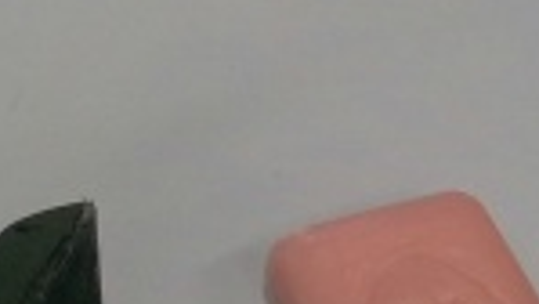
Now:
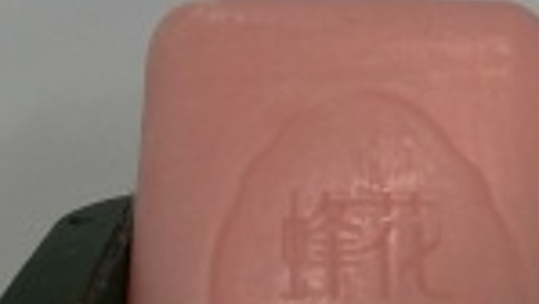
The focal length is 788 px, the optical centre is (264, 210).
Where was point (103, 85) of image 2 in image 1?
[182, 220]
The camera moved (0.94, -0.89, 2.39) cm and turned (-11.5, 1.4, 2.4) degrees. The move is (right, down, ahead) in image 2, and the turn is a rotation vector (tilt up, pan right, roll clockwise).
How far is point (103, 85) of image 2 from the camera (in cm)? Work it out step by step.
In image 1: (182, 220)
Lens distortion: small
Corrected for the turn = (182, 220) rotated by (11.5, -1.4, -2.4) degrees = (158, 64)
Disparity in x = 158 − 103 = 55 px
Pixels from centre = 158 − 264 = -106 px
Depth = (focal length × move right − pixels from centre × move ahead) ÷ disparity = (788 × 0.94 − (-106) × 2.39) ÷ 55 = (740.72 − (-253.34)) ÷ 55 = 994.06 ÷ 55 = 18.1 cm
